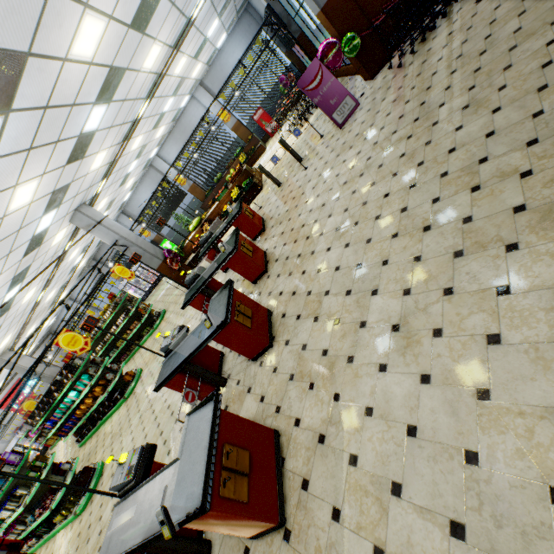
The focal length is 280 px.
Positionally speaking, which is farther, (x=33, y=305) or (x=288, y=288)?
(x=33, y=305)

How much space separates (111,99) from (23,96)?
3318 millimetres

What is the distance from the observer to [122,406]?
10109mm

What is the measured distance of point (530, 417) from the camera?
5.88 feet

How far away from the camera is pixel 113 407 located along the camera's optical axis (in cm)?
1040

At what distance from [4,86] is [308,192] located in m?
5.67

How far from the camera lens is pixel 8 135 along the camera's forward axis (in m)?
4.45

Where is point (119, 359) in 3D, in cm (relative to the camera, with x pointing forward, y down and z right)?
(1445, 431, -824)

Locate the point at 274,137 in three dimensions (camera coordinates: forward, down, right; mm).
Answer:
(16734, -8446, -131)

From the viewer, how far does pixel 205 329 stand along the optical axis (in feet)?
15.0

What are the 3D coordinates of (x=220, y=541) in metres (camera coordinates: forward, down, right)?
(3.22, 3.07, -0.66)

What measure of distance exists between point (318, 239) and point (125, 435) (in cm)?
783

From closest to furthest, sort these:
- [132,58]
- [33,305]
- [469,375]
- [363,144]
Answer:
[469,375], [363,144], [132,58], [33,305]

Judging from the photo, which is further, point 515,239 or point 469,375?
point 515,239

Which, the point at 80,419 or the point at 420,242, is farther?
the point at 80,419

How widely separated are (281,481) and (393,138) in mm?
5728

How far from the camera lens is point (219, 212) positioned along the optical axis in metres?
12.9

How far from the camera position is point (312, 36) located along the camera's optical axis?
37.2 ft

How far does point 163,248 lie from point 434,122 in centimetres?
2058

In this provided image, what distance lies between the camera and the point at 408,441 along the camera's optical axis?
7.44 ft

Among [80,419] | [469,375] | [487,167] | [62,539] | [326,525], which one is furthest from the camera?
[80,419]

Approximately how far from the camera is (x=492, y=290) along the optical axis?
7.84 ft

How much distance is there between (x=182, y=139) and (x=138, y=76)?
435 inches
